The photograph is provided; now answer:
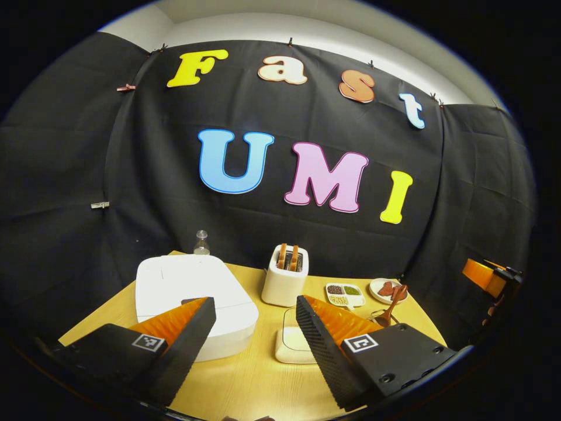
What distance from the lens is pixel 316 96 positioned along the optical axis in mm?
687

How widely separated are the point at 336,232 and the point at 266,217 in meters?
0.309

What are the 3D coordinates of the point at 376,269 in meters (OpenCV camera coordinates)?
(0.473, 0.311, 0.776)

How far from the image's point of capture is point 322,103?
0.697 meters

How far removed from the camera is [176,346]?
0.190 feet

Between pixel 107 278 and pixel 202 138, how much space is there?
36.91 inches

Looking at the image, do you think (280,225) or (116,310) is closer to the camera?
(116,310)

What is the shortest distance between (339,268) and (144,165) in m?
1.029

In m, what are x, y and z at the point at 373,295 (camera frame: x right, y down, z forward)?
(0.397, 0.385, 0.625)

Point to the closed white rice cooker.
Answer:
[190, 276]

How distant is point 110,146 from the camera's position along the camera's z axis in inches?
21.93

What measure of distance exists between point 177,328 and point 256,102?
0.863 metres

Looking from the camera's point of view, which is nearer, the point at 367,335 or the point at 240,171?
the point at 367,335

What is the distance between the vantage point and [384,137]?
0.742m

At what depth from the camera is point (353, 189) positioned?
29.70 inches

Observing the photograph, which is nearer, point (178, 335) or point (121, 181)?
point (178, 335)

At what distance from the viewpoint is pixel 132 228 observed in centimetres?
68.2

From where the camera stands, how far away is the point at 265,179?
2.450ft
